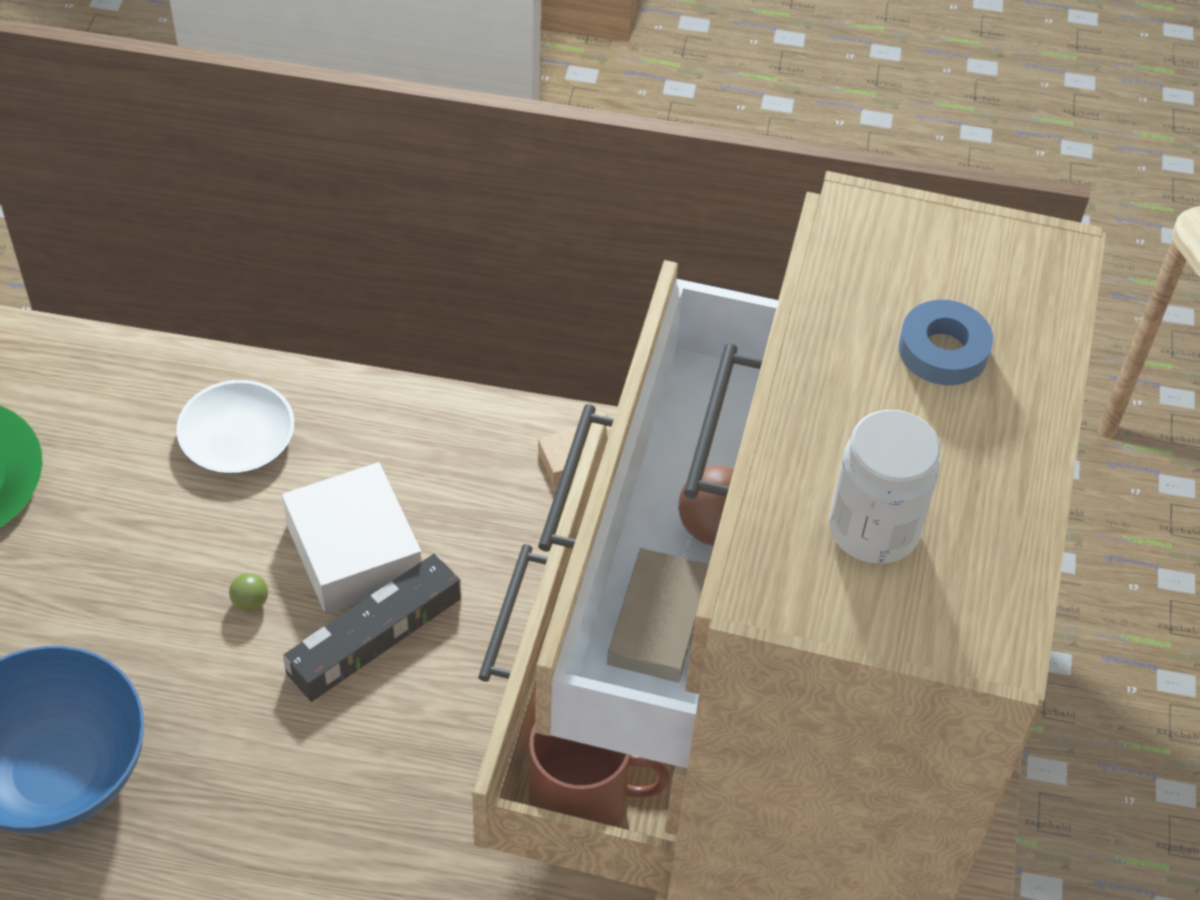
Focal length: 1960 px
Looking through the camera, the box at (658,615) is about one hundred fifty-seven centimetres away.
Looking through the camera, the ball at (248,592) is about one hundred ninety-eight centimetres away.
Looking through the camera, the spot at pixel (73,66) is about two hundred twenty-nine centimetres away.
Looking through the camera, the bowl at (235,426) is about two hundred fourteen centimetres away.
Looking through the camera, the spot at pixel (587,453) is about one hundred eighty-six centimetres away.
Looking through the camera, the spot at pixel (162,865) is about one hundred eighty-four centimetres away.
